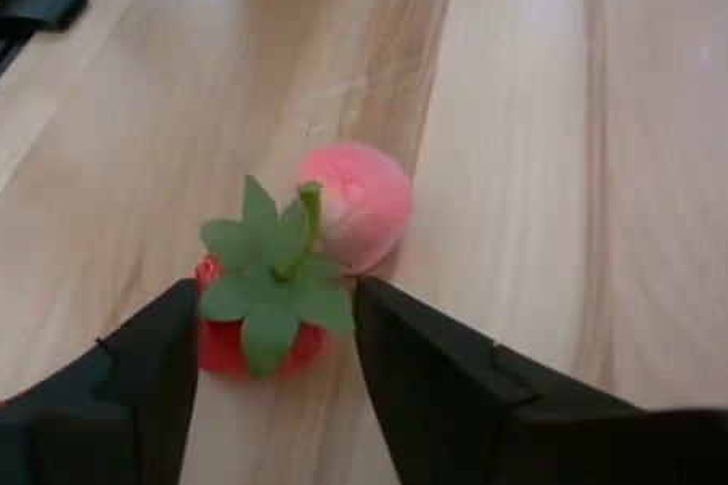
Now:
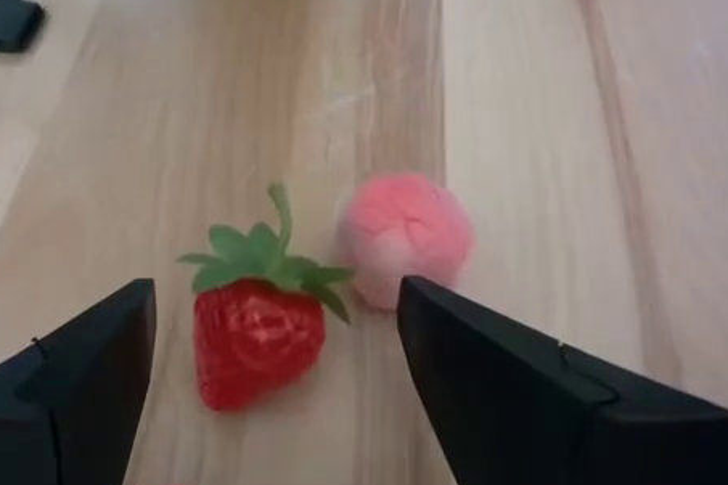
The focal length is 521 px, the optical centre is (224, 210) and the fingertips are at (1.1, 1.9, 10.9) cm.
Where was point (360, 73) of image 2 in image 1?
[356, 66]
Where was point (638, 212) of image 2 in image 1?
[603, 204]
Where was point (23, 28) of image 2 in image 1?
[64, 11]
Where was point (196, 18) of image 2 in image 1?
[218, 11]
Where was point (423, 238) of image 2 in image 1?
[356, 196]
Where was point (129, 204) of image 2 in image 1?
[122, 165]
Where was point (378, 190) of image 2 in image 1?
[327, 156]
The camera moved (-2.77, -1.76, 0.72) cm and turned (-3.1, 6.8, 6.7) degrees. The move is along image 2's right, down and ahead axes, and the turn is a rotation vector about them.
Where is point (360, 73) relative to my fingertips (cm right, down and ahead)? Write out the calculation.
Match in image 1: (356, 66)
Lens distortion: small
With the camera's turn undone = (356, 66) rotated by (3.1, -6.8, -6.7) degrees = (275, 28)
Shift in x = 275 - 360 = -85 px
Pixels from centre = 275 - 224 = 51 px
Depth = (focal length * move right - pixels from centre * move ahead) / shift = (521 * (-2.77) - 51 * 0.72) / (-85) = (-1443.17 - 36.72) / (-85) = -1479.89 / (-85) = 17.4 cm
Right of the camera = (x - centre x) * depth / focal length = (360 - 224) * 17.4 / 521 = 4.5 cm
Down from the camera = (y - centre y) * depth / focal length = (73 - 210) * 17.4 / 521 = -4.6 cm
Offset = (right, down, depth) - fingertips = (4.5, -4.6, 17.4) - (1.1, 1.9, 10.9) = (3.4, -6.5, 6.5) cm
Between the fingers? no
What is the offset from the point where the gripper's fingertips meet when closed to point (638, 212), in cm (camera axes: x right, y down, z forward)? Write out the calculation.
Match in image 1: (603, 204)
Lens distortion: small
With the camera's turn undone = (603, 204) rotated by (3.1, -6.8, -6.7) degrees = (512, 140)
Shift in x = 512 - 638 = -126 px
Pixels from centre = 512 - 224 = 288 px
Depth = (focal length * move right - pixels from centre * move ahead) / shift = (521 * (-2.77) - 288 * 0.72) / (-126) = (-1443.17 - 207.36) / (-126) = -1650.53 / (-126) = 13.1 cm
Right of the camera = (x - centre x) * depth / focal length = (638 - 224) * 13.1 / 521 = 10.4 cm
Down from the camera = (y - centre y) * depth / focal length = (212 - 210) * 13.1 / 521 = 0.1 cm
Offset = (right, down, depth) - fingertips = (10.4, 0.1, 13.1) - (1.1, 1.9, 10.9) = (9.3, -1.8, 2.2) cm
Between the fingers? no
